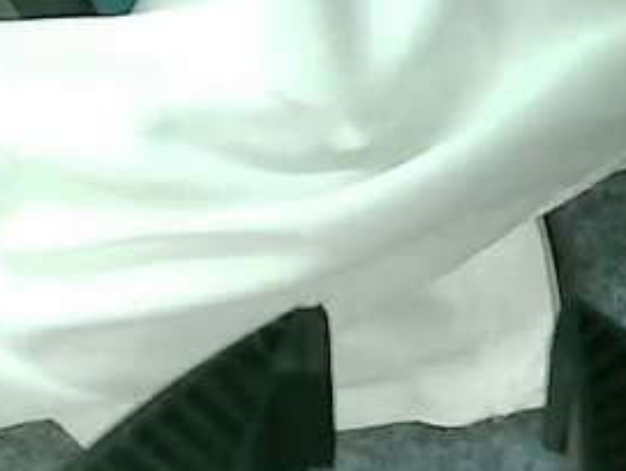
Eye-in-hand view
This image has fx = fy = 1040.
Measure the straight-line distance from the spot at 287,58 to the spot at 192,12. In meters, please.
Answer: 0.017 meters
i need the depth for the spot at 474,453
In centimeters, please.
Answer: 24.9 centimeters
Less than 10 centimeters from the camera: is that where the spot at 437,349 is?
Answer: nope
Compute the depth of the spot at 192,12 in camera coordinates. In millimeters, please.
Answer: 167 millimeters
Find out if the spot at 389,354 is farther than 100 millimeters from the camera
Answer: yep
